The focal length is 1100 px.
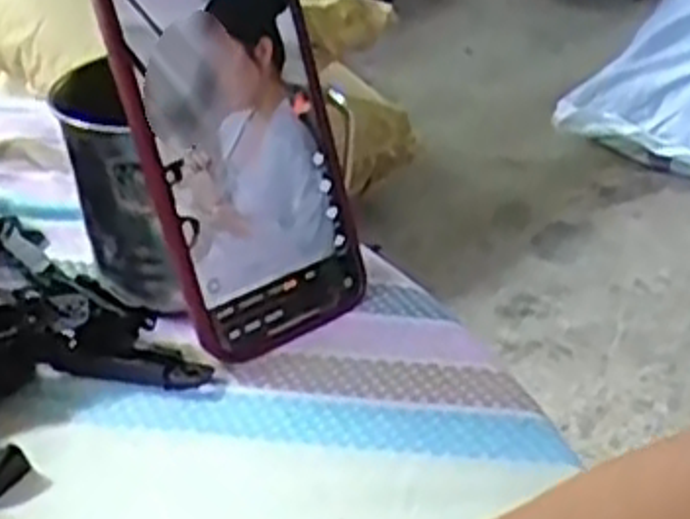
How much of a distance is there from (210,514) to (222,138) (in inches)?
5.61

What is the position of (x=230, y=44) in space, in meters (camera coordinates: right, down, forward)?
(-0.042, -0.080, 0.418)

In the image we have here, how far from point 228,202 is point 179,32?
0.216 feet

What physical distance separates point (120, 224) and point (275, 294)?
0.07 meters

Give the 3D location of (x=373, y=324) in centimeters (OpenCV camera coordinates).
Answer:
(1.2, 2.7, 45.6)

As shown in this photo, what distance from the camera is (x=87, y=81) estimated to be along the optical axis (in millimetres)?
463

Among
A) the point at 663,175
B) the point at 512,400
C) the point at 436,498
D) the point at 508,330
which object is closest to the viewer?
the point at 436,498

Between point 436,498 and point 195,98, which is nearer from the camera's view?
point 436,498

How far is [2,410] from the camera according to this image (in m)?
0.43

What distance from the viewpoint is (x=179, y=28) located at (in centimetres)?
40.8

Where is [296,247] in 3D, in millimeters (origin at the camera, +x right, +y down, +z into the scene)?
(-19, -5, 446)

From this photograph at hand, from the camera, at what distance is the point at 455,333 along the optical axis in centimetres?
44.3

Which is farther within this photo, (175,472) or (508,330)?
(508,330)

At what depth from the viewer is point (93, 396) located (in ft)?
1.42

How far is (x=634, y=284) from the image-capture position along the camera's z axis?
1885 mm

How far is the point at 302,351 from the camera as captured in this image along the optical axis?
0.44 metres

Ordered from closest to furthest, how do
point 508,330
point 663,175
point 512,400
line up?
1. point 512,400
2. point 508,330
3. point 663,175

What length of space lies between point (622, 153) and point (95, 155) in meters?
1.98

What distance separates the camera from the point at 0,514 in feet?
1.25

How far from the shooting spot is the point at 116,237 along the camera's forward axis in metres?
0.47

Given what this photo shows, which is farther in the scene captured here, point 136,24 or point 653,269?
point 653,269

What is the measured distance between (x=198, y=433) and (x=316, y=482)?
5.4 centimetres
